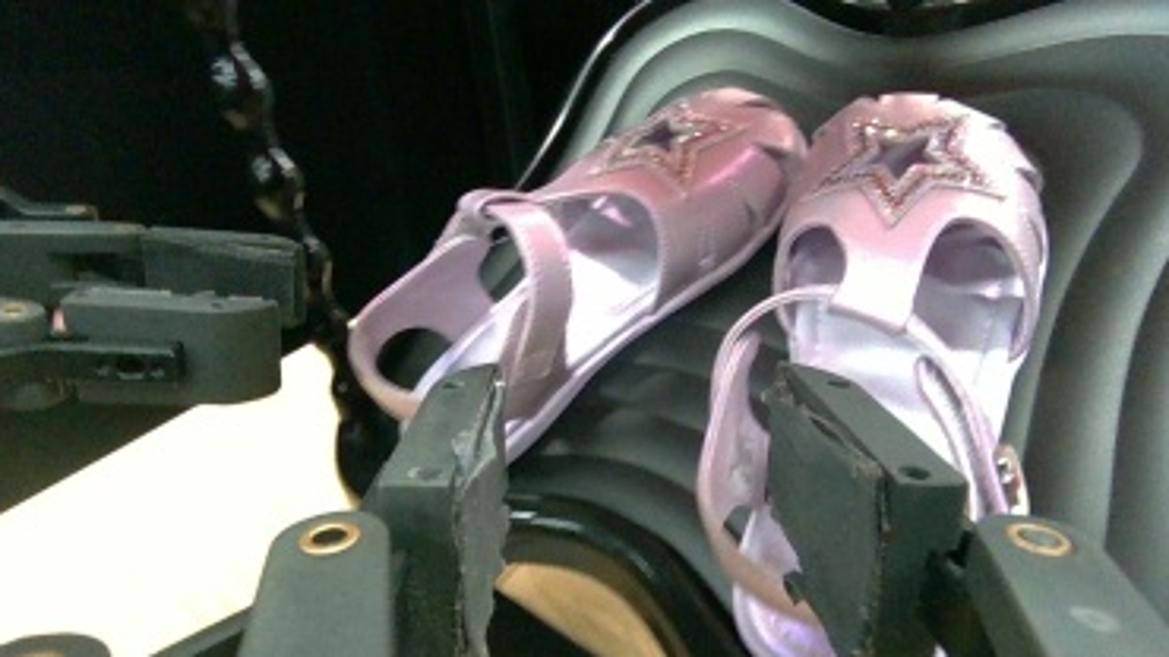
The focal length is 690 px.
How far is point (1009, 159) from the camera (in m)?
0.184
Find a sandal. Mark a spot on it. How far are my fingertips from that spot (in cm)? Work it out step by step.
Where the fingertips would meet: at (633, 417), depth ≈ 11.2 cm
Sandal: at (661, 210), depth ≈ 21.5 cm
Ahead = object depth − fingertip depth = 21.5 − 11.2 = 10.3 cm
Right of the fingertips ≈ 1.7 cm
Down from the fingertips ≈ -5.9 cm
Straight-line distance = √(ahead² + right² + down²) = √(10.3² + 1.7² + (-5.9)²) = 12.0 cm
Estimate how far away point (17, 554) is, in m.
0.384
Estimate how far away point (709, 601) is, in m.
0.180
